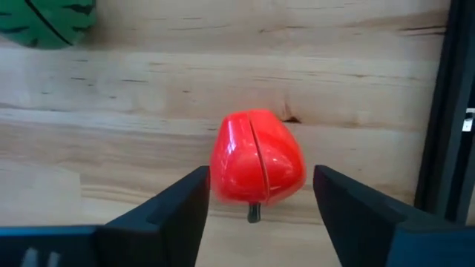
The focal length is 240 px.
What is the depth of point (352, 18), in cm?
16.0
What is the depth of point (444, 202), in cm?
15.2
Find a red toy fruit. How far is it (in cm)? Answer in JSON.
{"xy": [258, 166], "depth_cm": 11.9}
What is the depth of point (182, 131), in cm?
18.5
